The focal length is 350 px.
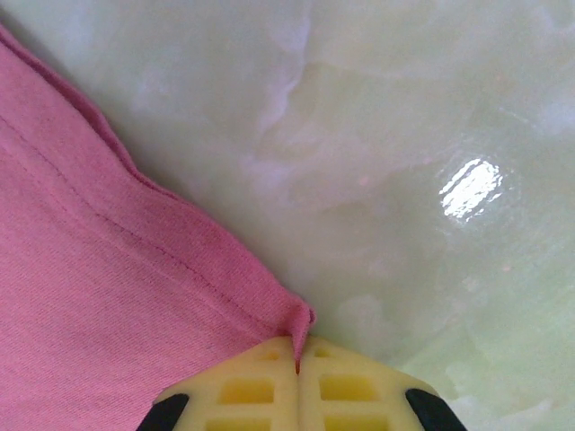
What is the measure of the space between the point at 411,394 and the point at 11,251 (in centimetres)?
9.9

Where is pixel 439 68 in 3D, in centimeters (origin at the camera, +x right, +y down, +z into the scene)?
(2.9, -2.9, 6.7)

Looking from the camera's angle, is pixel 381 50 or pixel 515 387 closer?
pixel 381 50

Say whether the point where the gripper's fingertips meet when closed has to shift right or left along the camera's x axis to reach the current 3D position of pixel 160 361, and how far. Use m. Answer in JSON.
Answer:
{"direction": "left", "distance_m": 0.037}

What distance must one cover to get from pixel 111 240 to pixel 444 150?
0.079 m

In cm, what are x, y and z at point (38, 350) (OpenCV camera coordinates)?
(-7.1, 3.8, 9.7)

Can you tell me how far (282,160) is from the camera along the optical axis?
77 millimetres

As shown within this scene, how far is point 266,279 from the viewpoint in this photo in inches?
3.30

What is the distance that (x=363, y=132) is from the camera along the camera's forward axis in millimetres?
73

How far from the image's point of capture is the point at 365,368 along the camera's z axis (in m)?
0.072

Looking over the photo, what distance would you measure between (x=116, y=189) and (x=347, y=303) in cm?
6.1

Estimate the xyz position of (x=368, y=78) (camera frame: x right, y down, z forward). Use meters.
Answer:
(0.016, -0.027, 0.069)

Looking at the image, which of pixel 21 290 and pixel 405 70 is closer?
pixel 405 70

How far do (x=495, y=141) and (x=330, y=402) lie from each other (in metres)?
0.060

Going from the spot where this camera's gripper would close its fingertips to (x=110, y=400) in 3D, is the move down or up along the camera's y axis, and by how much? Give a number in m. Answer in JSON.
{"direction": "down", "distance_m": 0.018}

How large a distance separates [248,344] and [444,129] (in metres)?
0.068

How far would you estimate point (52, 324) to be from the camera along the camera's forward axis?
0.094 metres

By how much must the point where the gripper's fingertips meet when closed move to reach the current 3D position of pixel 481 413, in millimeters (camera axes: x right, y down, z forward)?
(50, 17, 0)

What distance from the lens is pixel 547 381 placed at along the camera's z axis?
88 mm

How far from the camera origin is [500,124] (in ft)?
0.228

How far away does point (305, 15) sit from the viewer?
0.067m

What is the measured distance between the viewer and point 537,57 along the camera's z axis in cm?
6.5

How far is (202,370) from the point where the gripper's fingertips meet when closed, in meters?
0.026

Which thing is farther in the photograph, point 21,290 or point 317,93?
point 21,290
